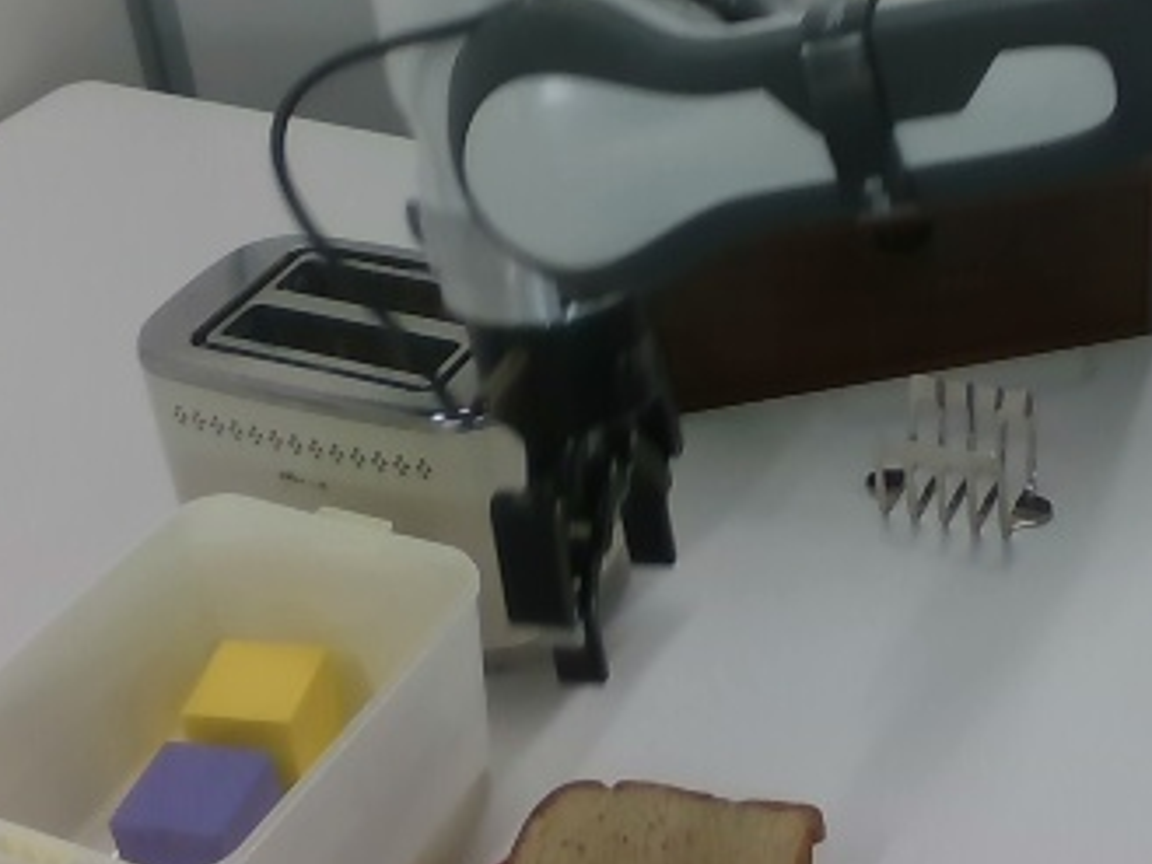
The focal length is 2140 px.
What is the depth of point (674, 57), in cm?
64.9
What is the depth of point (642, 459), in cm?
90.9
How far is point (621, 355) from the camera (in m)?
0.84
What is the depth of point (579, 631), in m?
0.87
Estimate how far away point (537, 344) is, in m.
0.83
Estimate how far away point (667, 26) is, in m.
0.67
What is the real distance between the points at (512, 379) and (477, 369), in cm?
2.1
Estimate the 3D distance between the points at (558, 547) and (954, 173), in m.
0.27
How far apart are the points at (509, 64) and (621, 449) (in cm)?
27.0
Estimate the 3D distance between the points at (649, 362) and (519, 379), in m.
0.06
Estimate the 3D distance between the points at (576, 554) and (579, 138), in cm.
25.7
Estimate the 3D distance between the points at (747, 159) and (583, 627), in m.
0.29
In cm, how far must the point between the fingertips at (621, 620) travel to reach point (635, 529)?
4.8
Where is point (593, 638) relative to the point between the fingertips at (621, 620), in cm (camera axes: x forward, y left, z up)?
-5.6, 1.0, 0.0
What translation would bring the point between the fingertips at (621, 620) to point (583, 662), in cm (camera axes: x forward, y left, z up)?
-5.5, 1.4, -1.0
